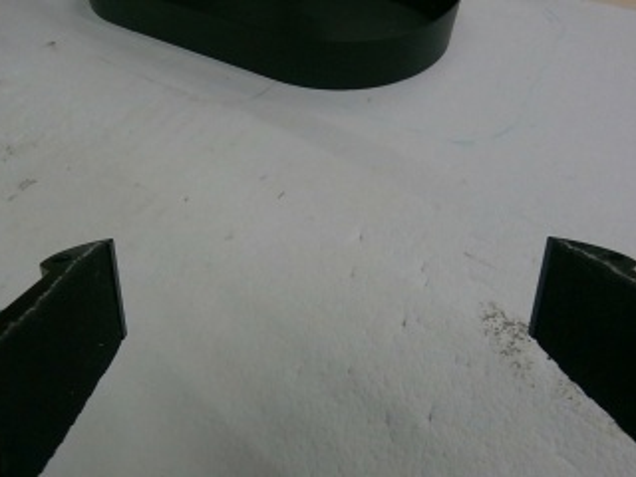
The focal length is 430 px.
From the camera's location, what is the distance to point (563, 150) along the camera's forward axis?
0.730ft

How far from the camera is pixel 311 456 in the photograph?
0.131 meters

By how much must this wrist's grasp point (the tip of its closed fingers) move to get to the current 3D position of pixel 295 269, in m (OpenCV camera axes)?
(-0.008, 0.006, 0.061)

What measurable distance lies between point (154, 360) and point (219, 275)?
1.61 inches

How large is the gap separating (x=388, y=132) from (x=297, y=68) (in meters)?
0.066

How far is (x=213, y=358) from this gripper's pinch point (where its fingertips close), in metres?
0.062

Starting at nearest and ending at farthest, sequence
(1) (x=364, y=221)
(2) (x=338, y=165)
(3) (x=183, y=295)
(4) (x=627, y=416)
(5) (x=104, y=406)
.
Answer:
(4) (x=627, y=416) < (5) (x=104, y=406) < (3) (x=183, y=295) < (1) (x=364, y=221) < (2) (x=338, y=165)

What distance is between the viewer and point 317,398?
5.58 inches

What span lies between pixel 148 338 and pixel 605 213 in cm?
19.6

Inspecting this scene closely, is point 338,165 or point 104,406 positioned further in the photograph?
point 338,165

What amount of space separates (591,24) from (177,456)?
0.353 m

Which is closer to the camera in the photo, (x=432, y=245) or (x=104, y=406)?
(x=104, y=406)

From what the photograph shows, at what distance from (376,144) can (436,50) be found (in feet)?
0.280

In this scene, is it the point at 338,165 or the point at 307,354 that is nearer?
the point at 307,354

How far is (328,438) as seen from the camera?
0.441 ft

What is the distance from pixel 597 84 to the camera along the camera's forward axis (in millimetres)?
259

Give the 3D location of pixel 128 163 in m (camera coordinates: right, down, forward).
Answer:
(-0.096, -0.038, 0.210)

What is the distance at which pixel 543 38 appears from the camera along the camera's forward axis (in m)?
0.291

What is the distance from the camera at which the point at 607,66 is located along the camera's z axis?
0.271 m

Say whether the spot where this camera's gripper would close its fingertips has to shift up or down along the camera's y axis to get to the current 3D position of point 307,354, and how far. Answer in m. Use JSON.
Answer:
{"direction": "down", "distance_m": 0.034}

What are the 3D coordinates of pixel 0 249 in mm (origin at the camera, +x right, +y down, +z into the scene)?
(-137, 5, 175)

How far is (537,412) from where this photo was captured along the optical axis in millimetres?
142

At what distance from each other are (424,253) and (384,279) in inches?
0.85

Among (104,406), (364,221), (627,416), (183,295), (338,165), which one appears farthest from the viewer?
(338,165)

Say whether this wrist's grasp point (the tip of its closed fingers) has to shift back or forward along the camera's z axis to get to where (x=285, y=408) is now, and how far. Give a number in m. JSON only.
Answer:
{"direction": "forward", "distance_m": 0.026}

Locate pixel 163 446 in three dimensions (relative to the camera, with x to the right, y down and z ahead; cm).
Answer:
(-4.8, 6.5, 13.0)

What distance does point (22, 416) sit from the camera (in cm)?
5.7
